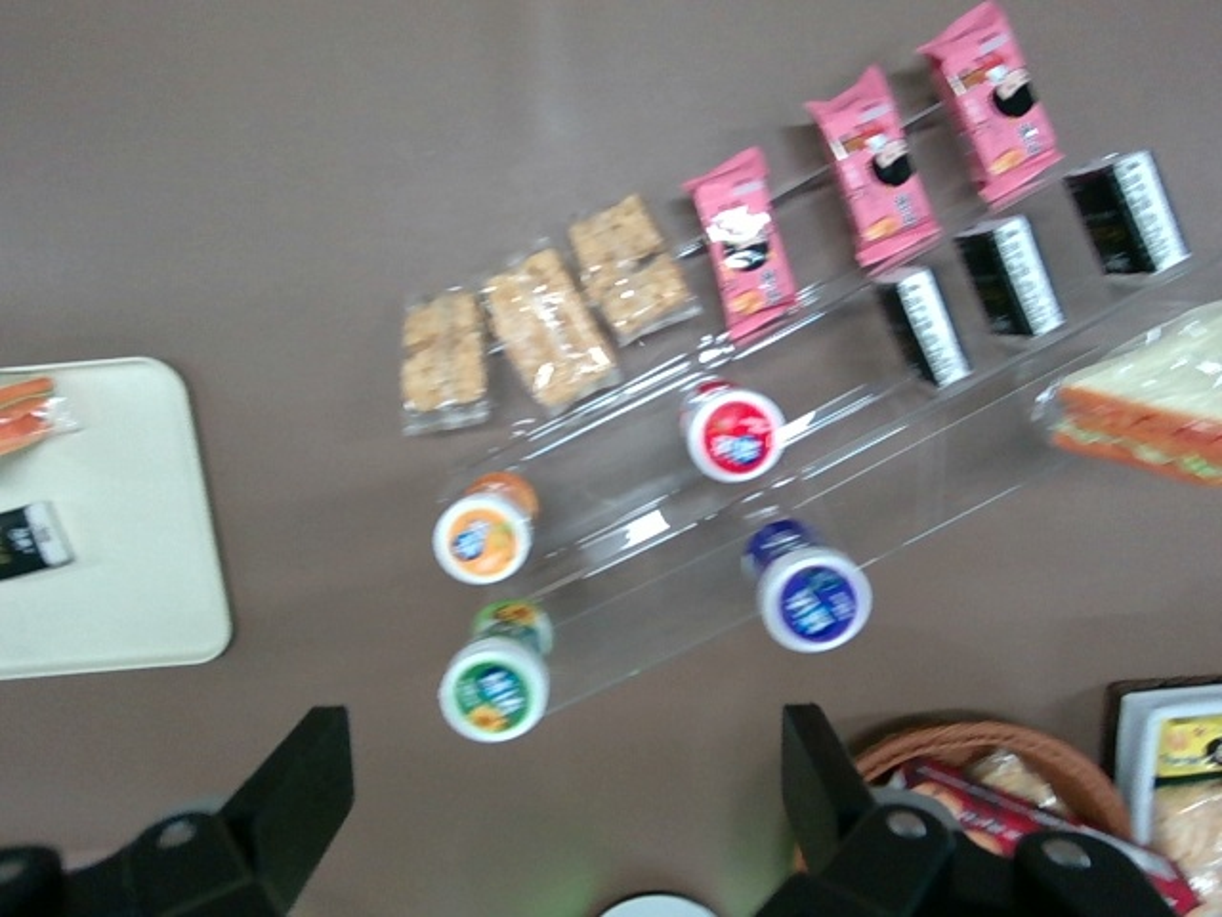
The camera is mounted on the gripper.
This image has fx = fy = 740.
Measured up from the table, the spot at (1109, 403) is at 7.5 in.
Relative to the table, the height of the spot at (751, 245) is 2.6 in.
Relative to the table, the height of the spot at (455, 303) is 1.0 in.
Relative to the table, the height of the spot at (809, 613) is 9.1 in.
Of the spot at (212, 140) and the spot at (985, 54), the spot at (212, 140) is lower.
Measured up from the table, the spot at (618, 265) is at 1.5 in.
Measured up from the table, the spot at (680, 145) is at 0.0 in.
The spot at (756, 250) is 2.6 in above the table.
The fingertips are 18.1 in off the table.
